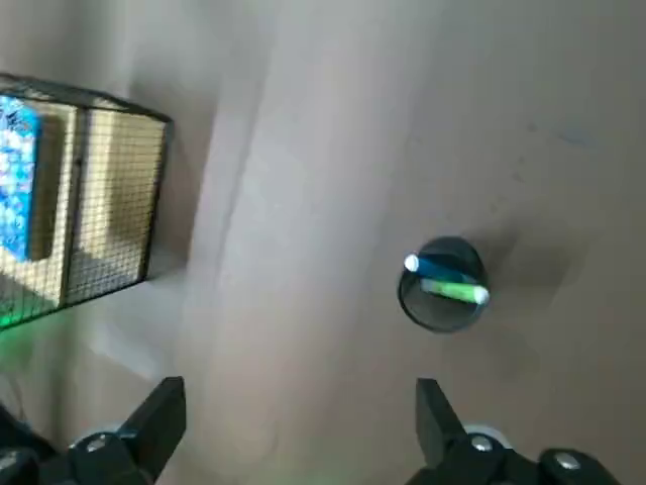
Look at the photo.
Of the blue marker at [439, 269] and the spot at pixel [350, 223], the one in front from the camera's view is the blue marker at [439, 269].
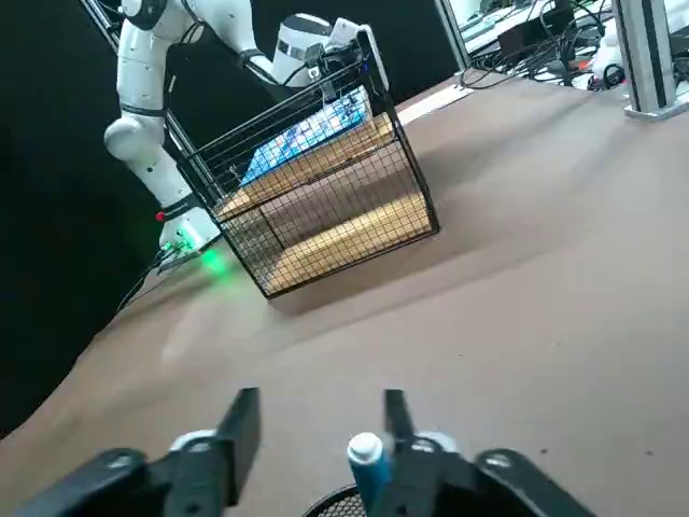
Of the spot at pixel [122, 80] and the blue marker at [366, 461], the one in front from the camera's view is the blue marker at [366, 461].
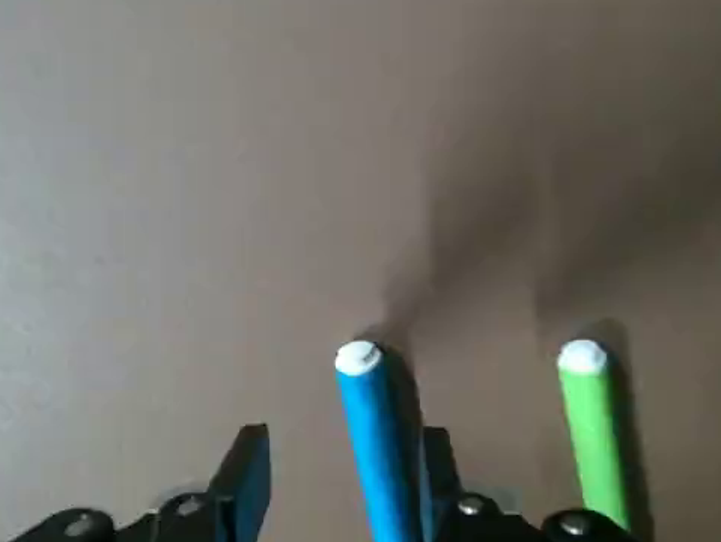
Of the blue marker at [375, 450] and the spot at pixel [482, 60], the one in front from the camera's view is the spot at pixel [482, 60].
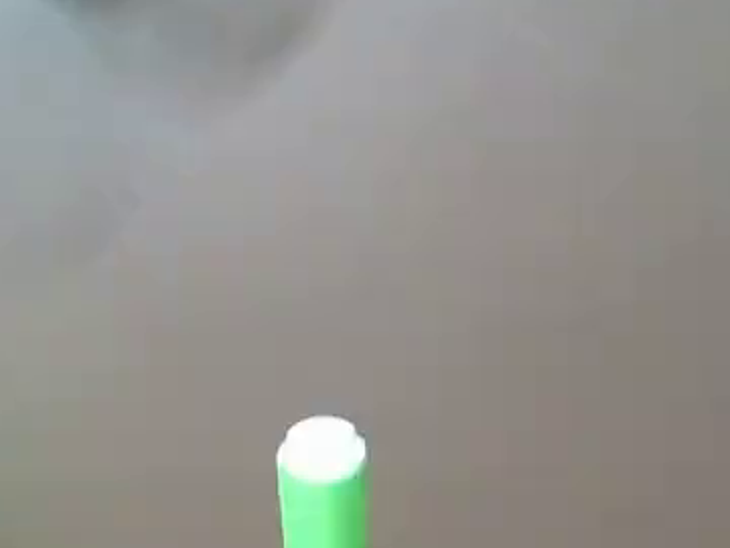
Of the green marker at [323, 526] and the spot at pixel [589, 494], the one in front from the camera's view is the green marker at [323, 526].
